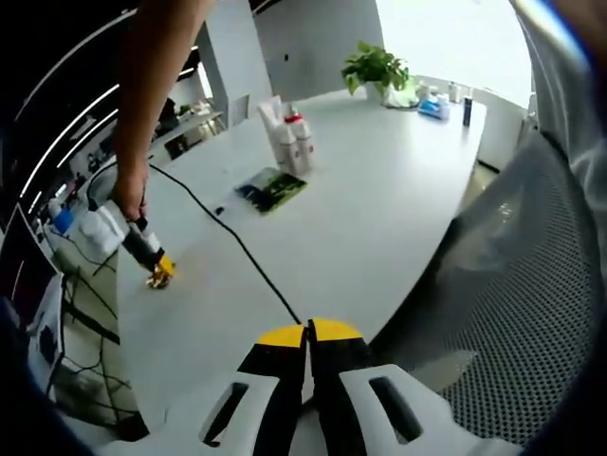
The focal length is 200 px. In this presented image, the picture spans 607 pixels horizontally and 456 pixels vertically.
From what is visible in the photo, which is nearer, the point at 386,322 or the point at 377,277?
the point at 386,322

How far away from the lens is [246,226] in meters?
0.361

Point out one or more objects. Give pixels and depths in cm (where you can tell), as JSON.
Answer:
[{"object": "mesh chair", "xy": [531, 313]}, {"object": "black cable", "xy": [239, 241]}, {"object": "white table", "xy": [379, 218], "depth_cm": 31.3}, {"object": "potted plant", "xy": [377, 68], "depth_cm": 73.3}]

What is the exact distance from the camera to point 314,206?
0.363 metres

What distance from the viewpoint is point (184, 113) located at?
3.808 m

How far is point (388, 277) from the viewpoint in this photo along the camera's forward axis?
0.789ft

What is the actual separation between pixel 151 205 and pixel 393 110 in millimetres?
1068

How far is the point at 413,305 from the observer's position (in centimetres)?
21.1

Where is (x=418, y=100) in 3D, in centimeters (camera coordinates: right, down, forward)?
(62.3, -71.2, 82.9)

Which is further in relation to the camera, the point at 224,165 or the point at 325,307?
the point at 224,165

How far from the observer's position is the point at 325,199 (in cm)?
37.3

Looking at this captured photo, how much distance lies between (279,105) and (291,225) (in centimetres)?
25.8

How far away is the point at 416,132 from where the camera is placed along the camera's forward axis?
54.1cm

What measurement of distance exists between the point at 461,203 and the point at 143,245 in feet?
1.852

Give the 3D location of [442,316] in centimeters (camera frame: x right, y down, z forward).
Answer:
(15.2, 10.0, 17.3)

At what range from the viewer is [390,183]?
0.371m

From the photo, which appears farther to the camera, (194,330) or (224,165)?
(224,165)

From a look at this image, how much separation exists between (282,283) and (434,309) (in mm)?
201
